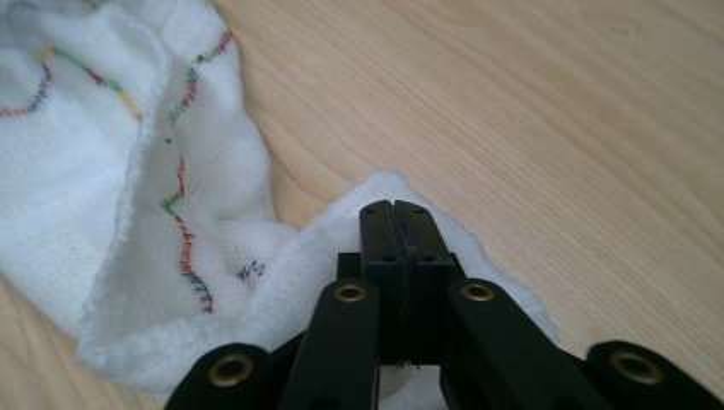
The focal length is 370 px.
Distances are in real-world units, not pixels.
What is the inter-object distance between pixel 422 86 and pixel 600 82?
0.300 ft

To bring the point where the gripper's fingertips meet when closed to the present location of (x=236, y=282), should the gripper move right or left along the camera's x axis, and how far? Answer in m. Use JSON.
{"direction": "left", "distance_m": 0.044}

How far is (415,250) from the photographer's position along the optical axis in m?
0.08

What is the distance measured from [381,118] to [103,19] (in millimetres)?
116

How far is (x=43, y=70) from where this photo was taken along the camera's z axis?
0.14 m

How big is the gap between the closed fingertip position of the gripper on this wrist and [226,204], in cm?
5.2

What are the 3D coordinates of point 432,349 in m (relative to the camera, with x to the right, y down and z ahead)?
(0.015, 0.030, 0.077)

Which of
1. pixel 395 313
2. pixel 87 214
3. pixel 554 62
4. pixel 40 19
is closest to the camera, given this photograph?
pixel 395 313

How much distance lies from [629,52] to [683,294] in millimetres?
129

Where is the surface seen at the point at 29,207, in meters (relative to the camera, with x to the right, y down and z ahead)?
(-0.089, 0.001, 0.099)

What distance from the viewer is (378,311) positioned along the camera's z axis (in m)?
0.06

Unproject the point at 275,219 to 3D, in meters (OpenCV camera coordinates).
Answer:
(-0.031, 0.005, 0.134)

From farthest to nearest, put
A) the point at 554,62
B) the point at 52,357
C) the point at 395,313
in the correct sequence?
1. the point at 554,62
2. the point at 52,357
3. the point at 395,313

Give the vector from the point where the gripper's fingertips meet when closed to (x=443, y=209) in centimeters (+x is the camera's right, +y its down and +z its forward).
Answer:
(2.5, -0.5, 4.0)

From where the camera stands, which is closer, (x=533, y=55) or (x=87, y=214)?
(x=87, y=214)

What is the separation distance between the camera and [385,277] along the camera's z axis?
0.07m

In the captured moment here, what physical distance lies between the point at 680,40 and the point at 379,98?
0.567 feet

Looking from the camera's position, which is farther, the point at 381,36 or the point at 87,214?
the point at 381,36

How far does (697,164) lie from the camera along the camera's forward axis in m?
0.17

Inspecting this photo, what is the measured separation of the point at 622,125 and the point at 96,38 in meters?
0.23

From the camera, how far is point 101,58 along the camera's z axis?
0.13m

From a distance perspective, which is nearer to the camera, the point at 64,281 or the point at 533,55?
the point at 64,281

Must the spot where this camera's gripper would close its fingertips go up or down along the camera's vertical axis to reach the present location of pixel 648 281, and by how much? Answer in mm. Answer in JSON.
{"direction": "down", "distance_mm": 23}

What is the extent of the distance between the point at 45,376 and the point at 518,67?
23.1 centimetres

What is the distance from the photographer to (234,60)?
0.16 metres

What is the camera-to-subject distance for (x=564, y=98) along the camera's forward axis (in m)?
0.18

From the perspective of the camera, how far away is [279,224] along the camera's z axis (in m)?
0.13
